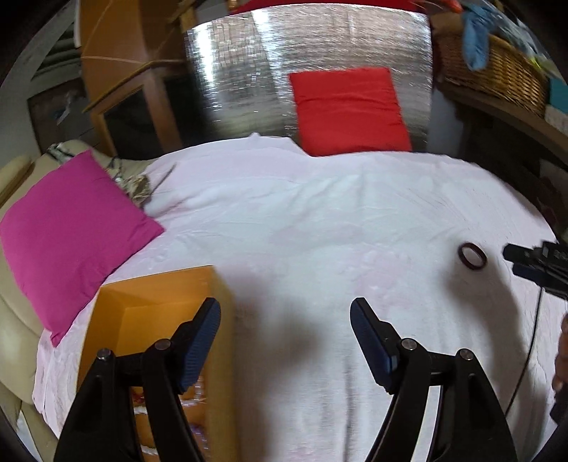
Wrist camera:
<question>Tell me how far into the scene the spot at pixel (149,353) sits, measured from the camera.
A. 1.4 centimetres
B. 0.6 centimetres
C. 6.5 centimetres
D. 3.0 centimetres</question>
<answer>C</answer>
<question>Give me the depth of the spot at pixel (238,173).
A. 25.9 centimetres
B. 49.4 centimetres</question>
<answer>B</answer>
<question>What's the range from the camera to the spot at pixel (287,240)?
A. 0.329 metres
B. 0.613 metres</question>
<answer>A</answer>
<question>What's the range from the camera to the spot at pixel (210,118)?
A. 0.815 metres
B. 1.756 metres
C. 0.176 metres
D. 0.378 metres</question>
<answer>A</answer>
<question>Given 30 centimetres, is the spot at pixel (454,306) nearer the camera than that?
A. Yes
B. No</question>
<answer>A</answer>
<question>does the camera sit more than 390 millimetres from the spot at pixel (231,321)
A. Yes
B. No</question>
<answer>B</answer>
